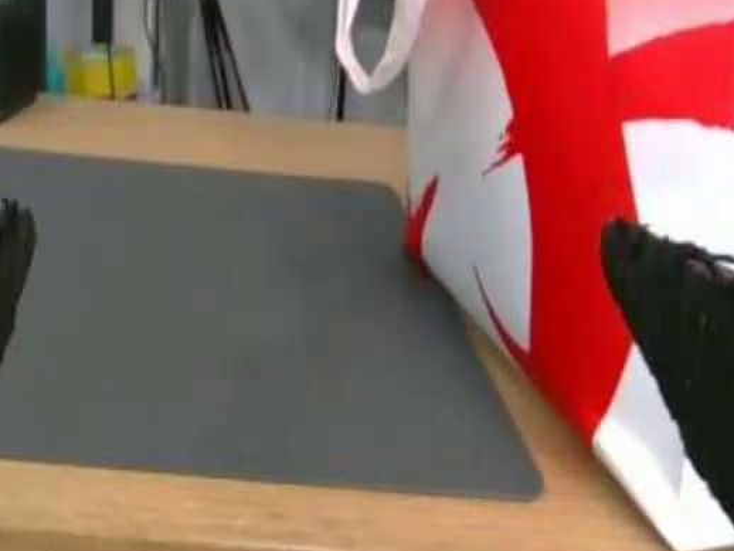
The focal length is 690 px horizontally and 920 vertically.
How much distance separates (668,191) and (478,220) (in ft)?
0.331

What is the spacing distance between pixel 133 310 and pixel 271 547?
0.577 ft

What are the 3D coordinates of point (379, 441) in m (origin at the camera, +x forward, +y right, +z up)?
(0.336, 0.004, -0.059)

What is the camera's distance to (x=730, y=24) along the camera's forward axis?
0.273 m

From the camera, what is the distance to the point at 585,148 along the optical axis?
0.997 feet

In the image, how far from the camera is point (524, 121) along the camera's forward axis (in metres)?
0.323

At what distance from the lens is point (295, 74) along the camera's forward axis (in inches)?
118.28

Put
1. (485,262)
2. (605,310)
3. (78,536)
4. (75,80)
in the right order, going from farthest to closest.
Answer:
(75,80), (485,262), (605,310), (78,536)

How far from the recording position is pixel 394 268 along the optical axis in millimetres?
510

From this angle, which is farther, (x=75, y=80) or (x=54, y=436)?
(x=75, y=80)

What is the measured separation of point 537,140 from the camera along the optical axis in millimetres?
320

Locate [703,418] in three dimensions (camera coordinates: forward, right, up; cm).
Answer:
(10.9, 4.8, -1.5)

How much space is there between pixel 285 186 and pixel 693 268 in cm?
54.1

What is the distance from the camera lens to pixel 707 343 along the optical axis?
10.6 cm

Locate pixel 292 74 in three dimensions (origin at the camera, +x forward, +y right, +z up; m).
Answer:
(3.002, -0.333, 0.666)

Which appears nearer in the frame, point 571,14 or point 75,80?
point 571,14

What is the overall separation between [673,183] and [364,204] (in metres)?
0.352

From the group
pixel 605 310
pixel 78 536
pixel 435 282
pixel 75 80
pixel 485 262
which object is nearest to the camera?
pixel 78 536

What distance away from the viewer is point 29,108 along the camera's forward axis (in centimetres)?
74.6

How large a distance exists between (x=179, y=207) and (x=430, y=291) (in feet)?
0.689

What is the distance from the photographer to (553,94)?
1.016 ft

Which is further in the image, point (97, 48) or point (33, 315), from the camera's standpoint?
point (97, 48)

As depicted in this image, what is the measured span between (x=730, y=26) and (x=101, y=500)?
0.918 feet
